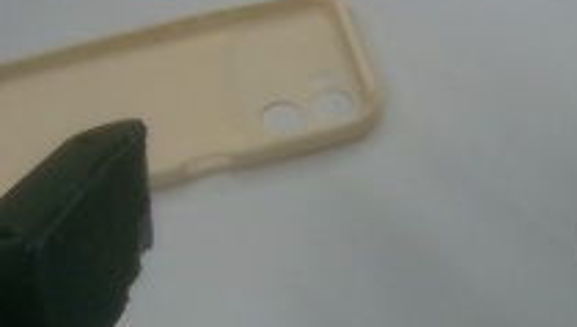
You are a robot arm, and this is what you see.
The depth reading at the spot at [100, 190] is 82 millimetres.
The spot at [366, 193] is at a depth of 216 millimetres.
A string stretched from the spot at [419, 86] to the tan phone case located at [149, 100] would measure 112 millimetres.
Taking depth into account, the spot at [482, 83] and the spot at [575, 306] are 92 millimetres apart.
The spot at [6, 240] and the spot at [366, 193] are 159 millimetres apart.
